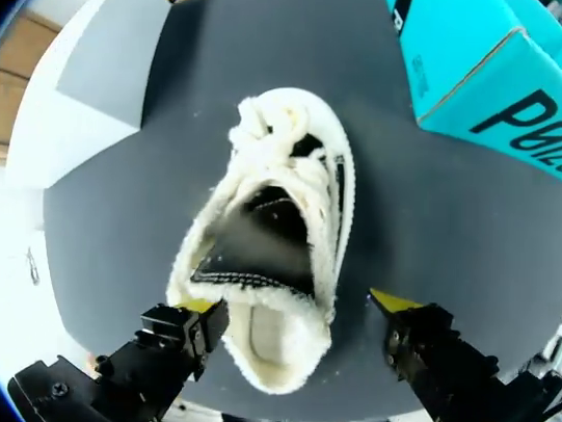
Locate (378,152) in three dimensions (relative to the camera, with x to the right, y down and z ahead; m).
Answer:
(0.087, -0.054, 0.180)

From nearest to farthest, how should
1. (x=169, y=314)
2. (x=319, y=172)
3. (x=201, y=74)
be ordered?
(x=169, y=314)
(x=319, y=172)
(x=201, y=74)

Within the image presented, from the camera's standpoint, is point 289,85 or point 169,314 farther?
point 289,85

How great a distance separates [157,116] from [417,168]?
0.29 meters

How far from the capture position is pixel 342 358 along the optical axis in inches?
7.13

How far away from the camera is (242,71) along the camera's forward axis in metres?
0.20

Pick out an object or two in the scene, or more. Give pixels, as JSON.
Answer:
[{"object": "shoe", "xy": [277, 230]}]

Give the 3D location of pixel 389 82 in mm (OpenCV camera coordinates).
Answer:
(107, -133, 178)

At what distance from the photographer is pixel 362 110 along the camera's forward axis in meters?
0.18

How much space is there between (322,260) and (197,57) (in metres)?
0.27

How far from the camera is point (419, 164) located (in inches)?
6.84

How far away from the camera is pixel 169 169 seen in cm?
21.4

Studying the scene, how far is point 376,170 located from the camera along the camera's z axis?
18.1 cm

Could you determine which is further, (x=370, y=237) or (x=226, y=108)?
(x=226, y=108)

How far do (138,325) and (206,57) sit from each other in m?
0.35

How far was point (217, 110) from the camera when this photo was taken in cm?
20.6

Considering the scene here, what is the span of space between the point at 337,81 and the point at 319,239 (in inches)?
6.61

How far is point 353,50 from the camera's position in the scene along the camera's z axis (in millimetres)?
183
